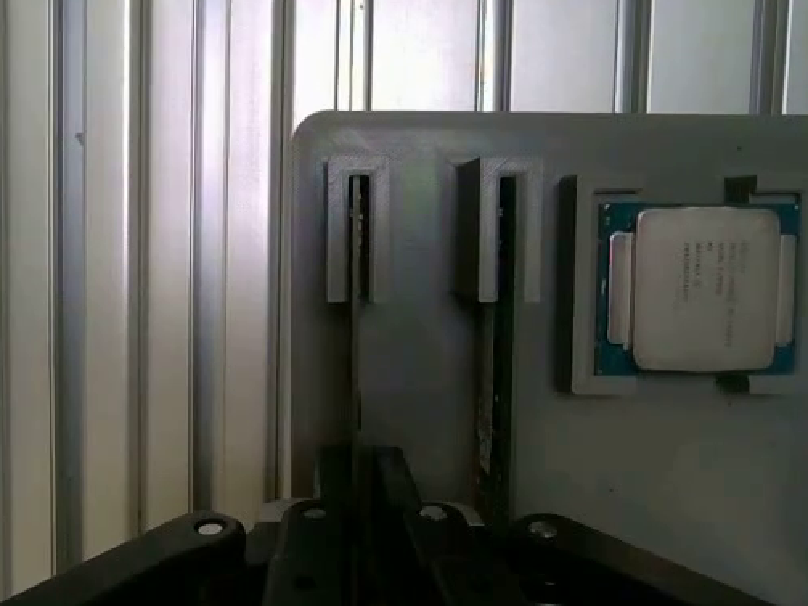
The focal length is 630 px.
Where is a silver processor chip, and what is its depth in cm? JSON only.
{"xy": [704, 312], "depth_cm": 16.1}
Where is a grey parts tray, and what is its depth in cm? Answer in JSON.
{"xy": [465, 346], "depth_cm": 17.4}
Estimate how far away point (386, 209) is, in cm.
15.1
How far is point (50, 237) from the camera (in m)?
0.18
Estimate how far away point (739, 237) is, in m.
0.16
